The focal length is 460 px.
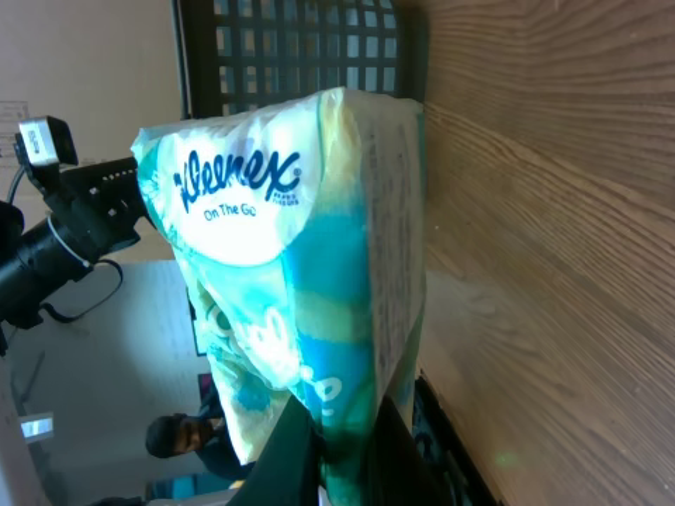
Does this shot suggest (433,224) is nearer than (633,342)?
No

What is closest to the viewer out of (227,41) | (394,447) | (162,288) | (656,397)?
(394,447)

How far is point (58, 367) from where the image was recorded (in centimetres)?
367.8

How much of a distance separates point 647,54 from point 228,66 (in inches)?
14.19

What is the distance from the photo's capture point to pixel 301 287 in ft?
0.24

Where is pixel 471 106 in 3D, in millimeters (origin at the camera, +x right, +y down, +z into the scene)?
(136, -149, 455)

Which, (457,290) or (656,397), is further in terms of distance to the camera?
(457,290)

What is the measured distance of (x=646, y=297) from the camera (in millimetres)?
279

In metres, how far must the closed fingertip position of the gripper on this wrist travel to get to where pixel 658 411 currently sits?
0.28

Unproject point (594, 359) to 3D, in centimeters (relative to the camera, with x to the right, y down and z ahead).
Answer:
(18.8, 7.8, 32.6)

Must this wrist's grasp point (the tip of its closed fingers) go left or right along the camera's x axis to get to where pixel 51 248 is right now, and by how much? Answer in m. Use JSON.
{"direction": "left", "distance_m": 0.250}

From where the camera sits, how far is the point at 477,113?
0.44m

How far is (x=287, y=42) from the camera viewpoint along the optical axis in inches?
18.52

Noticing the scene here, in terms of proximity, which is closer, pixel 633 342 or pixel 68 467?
pixel 633 342

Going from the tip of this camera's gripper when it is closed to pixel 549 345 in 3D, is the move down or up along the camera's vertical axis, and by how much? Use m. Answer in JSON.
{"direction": "down", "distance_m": 0.042}

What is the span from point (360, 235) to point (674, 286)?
0.27 meters

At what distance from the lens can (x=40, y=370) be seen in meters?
3.65

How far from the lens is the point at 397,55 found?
20.37 inches

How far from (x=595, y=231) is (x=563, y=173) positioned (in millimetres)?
53

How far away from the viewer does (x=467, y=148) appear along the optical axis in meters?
0.47

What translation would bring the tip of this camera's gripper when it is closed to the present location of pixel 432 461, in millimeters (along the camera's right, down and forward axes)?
(115, 226, 469)

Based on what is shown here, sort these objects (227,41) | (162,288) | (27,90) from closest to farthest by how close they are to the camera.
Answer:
(227,41), (27,90), (162,288)

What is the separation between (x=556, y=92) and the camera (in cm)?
33.7

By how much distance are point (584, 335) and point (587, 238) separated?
0.07m

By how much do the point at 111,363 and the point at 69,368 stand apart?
312mm

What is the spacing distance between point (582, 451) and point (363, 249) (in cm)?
36.8

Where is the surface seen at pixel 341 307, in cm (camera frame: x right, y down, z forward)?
(0.1, 0.9, 7.2)
